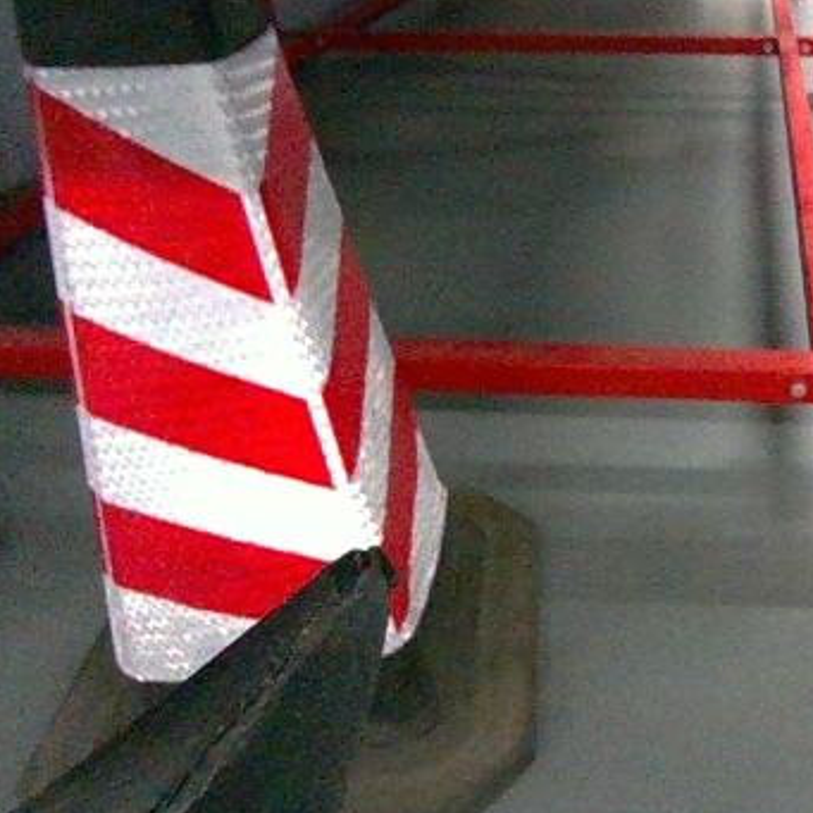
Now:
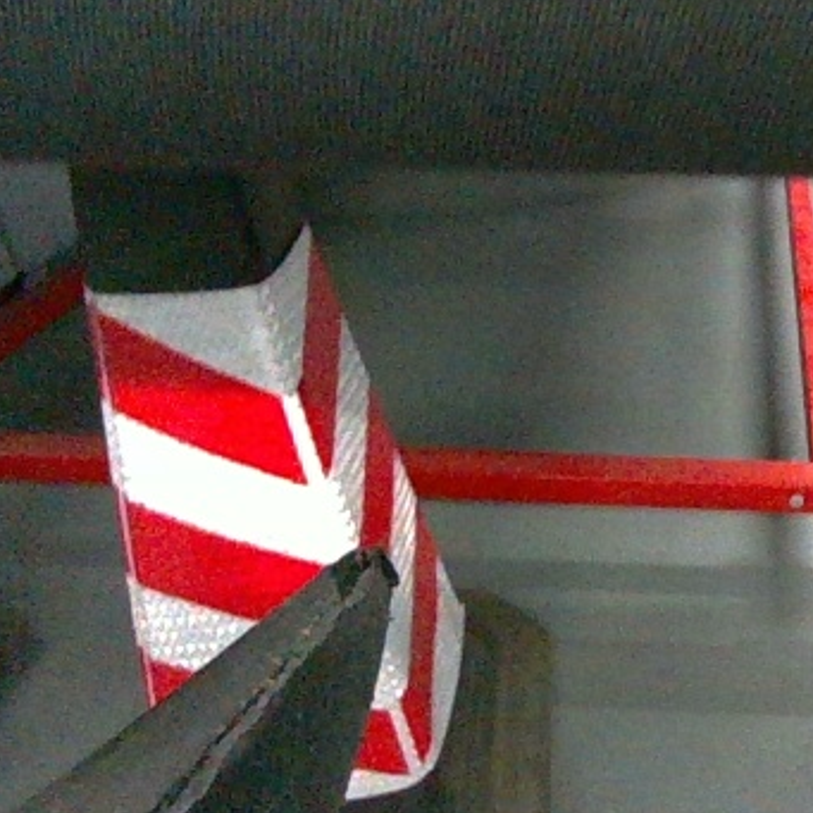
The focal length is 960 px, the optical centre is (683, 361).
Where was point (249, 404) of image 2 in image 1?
[207, 202]
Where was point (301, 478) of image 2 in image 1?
[265, 294]
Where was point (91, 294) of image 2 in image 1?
[30, 69]
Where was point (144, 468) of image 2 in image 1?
[93, 281]
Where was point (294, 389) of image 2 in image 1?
[255, 189]
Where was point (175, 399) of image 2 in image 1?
[124, 195]
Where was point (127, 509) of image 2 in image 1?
[75, 325]
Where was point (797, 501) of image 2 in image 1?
[799, 390]
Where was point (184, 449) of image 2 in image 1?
[135, 255]
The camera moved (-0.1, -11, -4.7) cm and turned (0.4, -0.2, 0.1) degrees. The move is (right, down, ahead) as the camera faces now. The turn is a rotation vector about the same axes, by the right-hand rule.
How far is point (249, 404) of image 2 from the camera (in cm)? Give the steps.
Match in image 1: (207, 202)
Lens distortion: small
With the camera's turn undone = (207, 202) rotated by (-0.4, 0.2, -0.1) degrees = (211, 210)
Shift in y = 210 - 404 = -194 px
Pixels from centre = 210 - 361 = -151 px
Depth = (focal length * move down - pixels from centre * move ahead) / shift = (960 * (-11) - (-151) * (-4.7)) / (-194) = (-10560 - 709.7) / (-194) = -11269.7 / (-194) = 58.1 cm
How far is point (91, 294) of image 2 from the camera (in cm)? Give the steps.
Match in image 1: (30, 69)
Lens distortion: small
With the camera's turn undone = (30, 69) rotated by (-0.4, 0.2, -0.1) degrees = (36, 78)
Shift in y = 78 - 294 = -216 px
Pixels from centre = 78 - 361 = -283 px
Depth = (focal length * move down - pixels from centre * move ahead) / shift = (960 * (-11) - (-283) * (-4.7)) / (-216) = (-10560 - 1330.1) / (-216) = -11890.1 / (-216) = 55.0 cm
